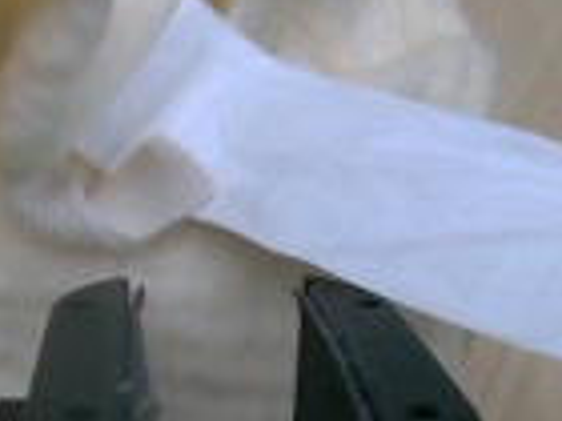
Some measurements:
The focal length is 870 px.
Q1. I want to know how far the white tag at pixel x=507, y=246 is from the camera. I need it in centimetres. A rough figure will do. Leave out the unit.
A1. 13

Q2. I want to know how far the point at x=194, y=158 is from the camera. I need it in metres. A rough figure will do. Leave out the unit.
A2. 0.14

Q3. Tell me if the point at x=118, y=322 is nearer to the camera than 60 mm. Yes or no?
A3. No.

